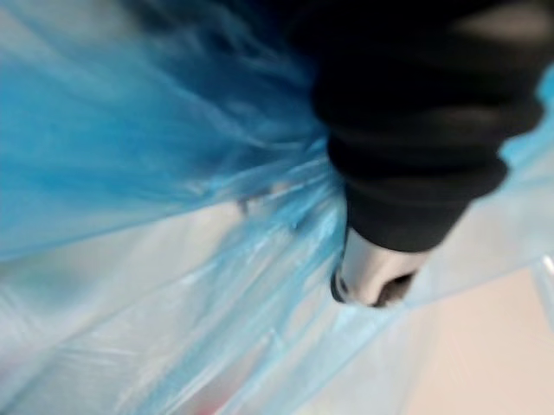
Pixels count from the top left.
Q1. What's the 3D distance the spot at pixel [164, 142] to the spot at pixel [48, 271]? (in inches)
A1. 2.4 inches

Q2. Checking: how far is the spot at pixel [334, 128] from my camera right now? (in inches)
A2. 3.2 inches

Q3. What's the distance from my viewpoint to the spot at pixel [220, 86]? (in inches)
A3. 3.8 inches

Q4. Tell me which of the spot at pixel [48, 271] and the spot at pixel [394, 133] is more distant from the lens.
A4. the spot at pixel [48, 271]

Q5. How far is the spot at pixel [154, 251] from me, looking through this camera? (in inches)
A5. 4.2 inches

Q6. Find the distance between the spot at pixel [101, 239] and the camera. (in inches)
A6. 3.9 inches

